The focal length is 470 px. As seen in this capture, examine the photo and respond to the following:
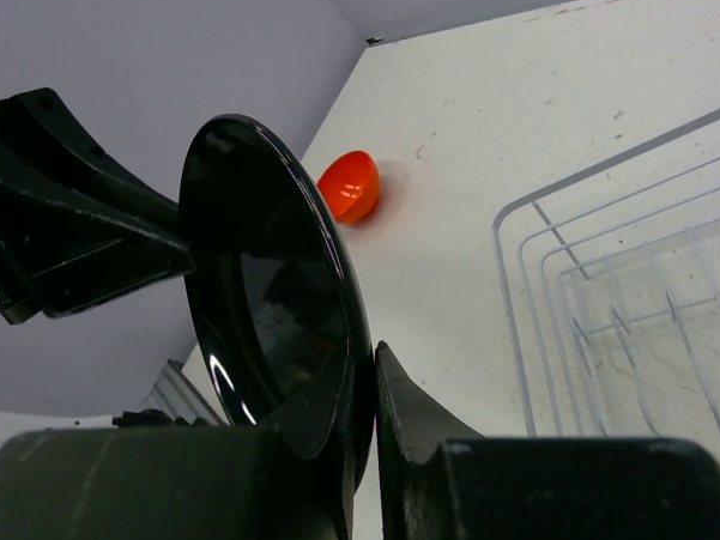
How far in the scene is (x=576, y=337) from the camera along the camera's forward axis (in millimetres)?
393

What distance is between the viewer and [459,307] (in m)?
0.489

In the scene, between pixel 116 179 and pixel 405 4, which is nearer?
pixel 116 179

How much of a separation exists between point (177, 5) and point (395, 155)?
422mm

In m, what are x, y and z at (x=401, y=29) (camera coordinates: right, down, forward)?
(0.077, -0.441, 0.864)

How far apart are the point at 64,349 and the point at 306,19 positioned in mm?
709

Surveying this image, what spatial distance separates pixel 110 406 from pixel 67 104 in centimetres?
49.4

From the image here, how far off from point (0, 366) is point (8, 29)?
1.559 ft

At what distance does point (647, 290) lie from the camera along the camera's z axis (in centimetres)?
37.3

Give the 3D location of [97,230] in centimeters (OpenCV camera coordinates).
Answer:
(-11.5, -1.7, 20.8)

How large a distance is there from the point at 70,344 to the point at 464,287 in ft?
2.098

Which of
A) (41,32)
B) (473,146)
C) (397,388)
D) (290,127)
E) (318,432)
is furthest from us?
(290,127)

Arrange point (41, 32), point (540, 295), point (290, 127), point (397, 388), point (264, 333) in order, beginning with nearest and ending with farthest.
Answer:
point (397, 388) < point (264, 333) < point (540, 295) < point (41, 32) < point (290, 127)

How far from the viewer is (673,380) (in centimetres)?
33.2

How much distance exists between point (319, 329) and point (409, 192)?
1.549 feet

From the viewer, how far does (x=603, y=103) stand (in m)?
0.485

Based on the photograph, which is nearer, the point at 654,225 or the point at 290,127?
the point at 654,225

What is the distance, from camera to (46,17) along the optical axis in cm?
64.8

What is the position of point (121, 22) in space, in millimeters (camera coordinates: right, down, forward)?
(-353, -367, 702)

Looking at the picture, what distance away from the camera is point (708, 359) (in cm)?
32.4

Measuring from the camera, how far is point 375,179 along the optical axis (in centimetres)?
61.9

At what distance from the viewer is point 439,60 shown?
730 mm

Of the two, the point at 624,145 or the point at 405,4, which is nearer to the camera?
the point at 624,145
